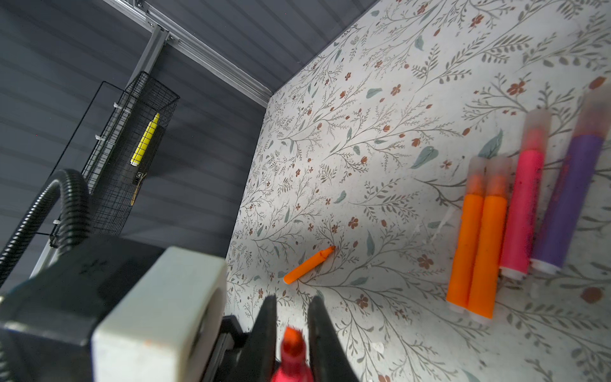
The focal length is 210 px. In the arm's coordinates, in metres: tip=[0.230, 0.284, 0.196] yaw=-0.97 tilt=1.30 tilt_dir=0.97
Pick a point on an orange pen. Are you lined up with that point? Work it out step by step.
Orange pen: pixel (482, 293)
Going straight down, the gripper lands at: (292, 308)
Error right in the picture: about 0.033 m
Error up in the picture: about 0.021 m
Picture right, in the arm's axes = (cos(yaw), sin(yaw)) = (cos(-0.97), sin(-0.97)) = (0.565, -0.825)
Picture up, in the arm's axes = (-sin(yaw), cos(yaw)) = (0.825, 0.565)
Move = error right * picture right + error up * picture up = 0.033 * (0.565, -0.825) + 0.021 * (0.825, 0.565) = (0.036, -0.015) m
Goal = tip + move = (0.230, 0.284) + (0.036, -0.015) = (0.266, 0.269) m
Length of the move = sqrt(0.036^2 + (-0.015)^2) = 0.039 m
Lined up (within 0.02 m)? 0.039 >= 0.02, so no
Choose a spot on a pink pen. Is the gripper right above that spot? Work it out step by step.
Pink pen: pixel (525, 198)
Going straight down, the gripper lands at: (292, 308)
Error right in the picture: about 0.088 m
Error up in the picture: about 0.077 m
Picture right, in the arm's axes = (cos(yaw), sin(yaw)) = (cos(-0.97), sin(-0.97)) = (0.565, -0.825)
Picture up, in the arm's axes = (-sin(yaw), cos(yaw)) = (0.825, 0.565)
Move = error right * picture right + error up * picture up = 0.088 * (0.565, -0.825) + 0.077 * (0.825, 0.565) = (0.113, -0.029) m
Goal = tip + move = (0.230, 0.284) + (0.113, -0.029) = (0.343, 0.255) m
Length of the move = sqrt(0.113^2 + (-0.029)^2) = 0.117 m
Lined up (within 0.02 m)? 0.117 >= 0.02, so no
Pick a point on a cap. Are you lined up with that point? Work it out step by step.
Cap: pixel (537, 122)
Going straight down, the gripper lands at: (292, 308)
Error right in the picture: about 0.123 m
Error up in the picture: about 0.129 m
Picture right, in the arm's axes = (cos(yaw), sin(yaw)) = (cos(-0.97), sin(-0.97)) = (0.565, -0.825)
Picture up, in the arm's axes = (-sin(yaw), cos(yaw)) = (0.825, 0.565)
Move = error right * picture right + error up * picture up = 0.123 * (0.565, -0.825) + 0.129 * (0.825, 0.565) = (0.176, -0.029) m
Goal = tip + move = (0.230, 0.284) + (0.176, -0.029) = (0.406, 0.255) m
Length of the move = sqrt(0.176^2 + (-0.029)^2) = 0.178 m
Lined up (within 0.02 m)? 0.178 >= 0.02, so no
